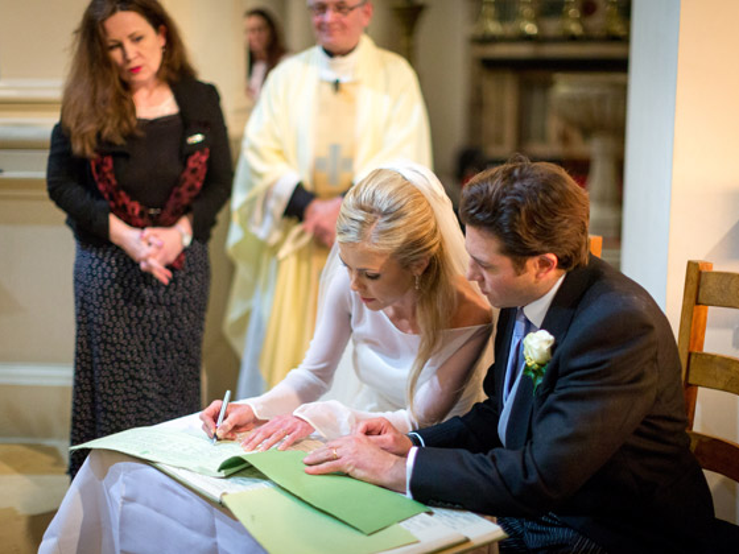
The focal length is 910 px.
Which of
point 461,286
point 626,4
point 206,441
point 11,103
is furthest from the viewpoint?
point 626,4

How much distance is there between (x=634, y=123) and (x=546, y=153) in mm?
6490

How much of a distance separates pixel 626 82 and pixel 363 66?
5.20 meters

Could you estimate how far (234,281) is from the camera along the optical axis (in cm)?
430

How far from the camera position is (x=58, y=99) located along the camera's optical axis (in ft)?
12.3

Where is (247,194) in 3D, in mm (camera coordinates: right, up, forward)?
(-527, 356, 3947)

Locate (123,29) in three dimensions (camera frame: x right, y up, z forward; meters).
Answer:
(-0.82, 0.83, 3.06)

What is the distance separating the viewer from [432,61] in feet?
30.1

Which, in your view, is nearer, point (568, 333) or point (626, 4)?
point (568, 333)

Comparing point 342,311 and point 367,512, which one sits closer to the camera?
point 367,512

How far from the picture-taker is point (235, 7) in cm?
448

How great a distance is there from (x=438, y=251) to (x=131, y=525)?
0.90 meters

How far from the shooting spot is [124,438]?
182 centimetres

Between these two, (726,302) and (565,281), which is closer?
(565,281)

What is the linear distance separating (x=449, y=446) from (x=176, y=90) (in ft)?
6.23

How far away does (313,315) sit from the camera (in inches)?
155

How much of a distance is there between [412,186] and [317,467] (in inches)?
28.7

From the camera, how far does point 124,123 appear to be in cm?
311

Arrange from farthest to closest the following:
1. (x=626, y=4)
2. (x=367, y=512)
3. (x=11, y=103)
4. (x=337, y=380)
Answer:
(x=626, y=4)
(x=11, y=103)
(x=337, y=380)
(x=367, y=512)

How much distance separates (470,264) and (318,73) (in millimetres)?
2329

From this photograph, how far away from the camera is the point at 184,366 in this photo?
3322 mm

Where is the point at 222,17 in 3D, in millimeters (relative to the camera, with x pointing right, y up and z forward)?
(-707, 1246, 4397)

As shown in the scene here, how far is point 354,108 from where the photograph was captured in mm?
3901
